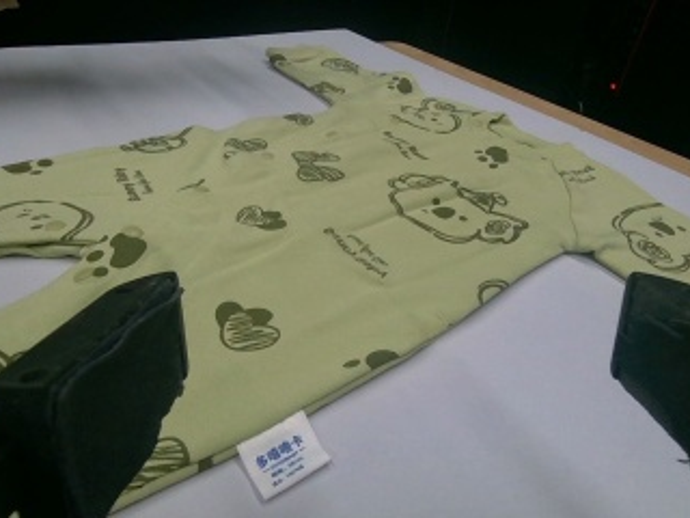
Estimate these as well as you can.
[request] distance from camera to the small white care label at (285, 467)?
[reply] Approx. 15.5 cm
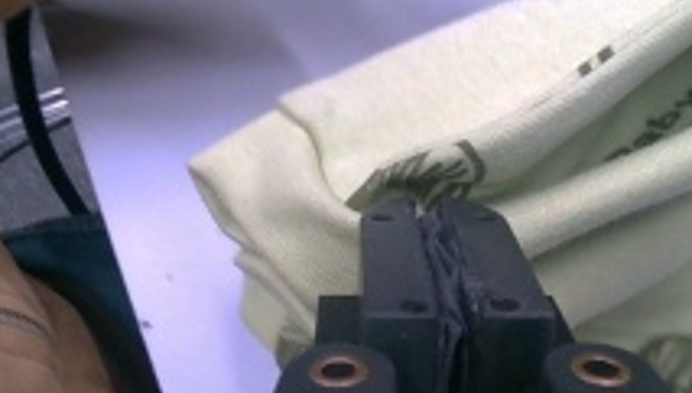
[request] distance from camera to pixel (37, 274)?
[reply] Approx. 32.4 cm
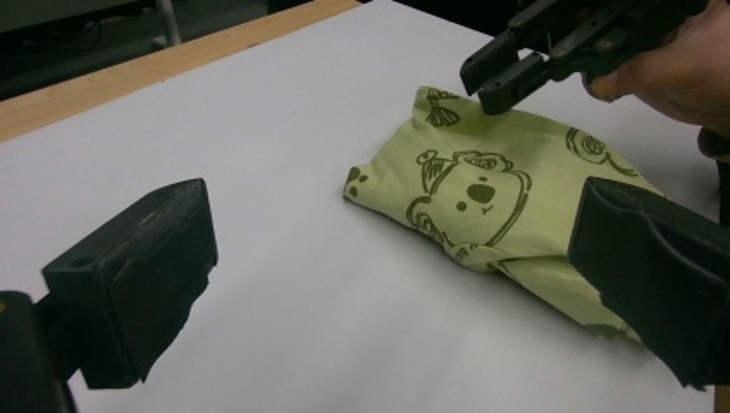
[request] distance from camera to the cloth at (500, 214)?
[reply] Approx. 22.9 cm
